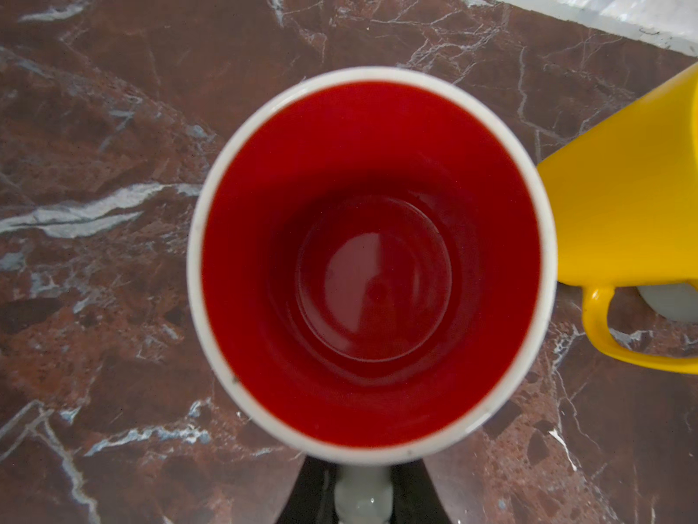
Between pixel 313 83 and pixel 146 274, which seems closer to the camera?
pixel 313 83

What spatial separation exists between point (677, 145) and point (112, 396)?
0.841ft

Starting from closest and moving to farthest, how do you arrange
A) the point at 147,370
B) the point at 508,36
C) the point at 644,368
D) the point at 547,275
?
the point at 547,275, the point at 147,370, the point at 644,368, the point at 508,36

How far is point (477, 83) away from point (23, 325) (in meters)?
0.291

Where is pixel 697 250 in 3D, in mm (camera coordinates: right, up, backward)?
(126, 4, -99)

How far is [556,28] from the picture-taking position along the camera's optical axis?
0.696 ft

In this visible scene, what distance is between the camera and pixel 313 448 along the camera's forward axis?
0.199ft

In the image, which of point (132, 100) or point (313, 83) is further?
point (132, 100)

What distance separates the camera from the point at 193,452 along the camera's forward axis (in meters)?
0.154

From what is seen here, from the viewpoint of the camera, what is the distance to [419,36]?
0.650 ft

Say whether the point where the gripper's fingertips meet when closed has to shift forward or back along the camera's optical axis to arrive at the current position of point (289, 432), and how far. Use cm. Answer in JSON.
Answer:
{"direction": "back", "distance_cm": 3.2}

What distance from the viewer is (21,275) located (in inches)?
6.16

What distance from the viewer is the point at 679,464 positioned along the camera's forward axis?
0.588 feet

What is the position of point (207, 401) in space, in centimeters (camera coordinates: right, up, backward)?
(-7.3, -6.7, -15.7)

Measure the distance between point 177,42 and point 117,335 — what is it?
15.9cm

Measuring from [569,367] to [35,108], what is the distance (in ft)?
1.111

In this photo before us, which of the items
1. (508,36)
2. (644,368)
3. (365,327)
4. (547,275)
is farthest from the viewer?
(508,36)

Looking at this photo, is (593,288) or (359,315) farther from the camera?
(593,288)

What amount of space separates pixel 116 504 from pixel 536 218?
0.211 m

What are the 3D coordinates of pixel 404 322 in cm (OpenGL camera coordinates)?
(2.4, -2.4, -12.3)

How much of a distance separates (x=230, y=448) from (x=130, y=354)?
0.068m

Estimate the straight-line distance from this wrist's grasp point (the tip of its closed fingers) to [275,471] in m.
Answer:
0.091

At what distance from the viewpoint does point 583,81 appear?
0.684 ft

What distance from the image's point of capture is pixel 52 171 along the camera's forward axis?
0.538 feet

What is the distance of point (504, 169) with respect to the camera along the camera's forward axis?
69 mm

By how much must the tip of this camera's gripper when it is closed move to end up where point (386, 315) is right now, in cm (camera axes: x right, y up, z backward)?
(1.1, 2.9, -3.1)

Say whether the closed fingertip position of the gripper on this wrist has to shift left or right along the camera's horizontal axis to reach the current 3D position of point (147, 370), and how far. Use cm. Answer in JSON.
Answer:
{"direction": "left", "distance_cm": 10.7}
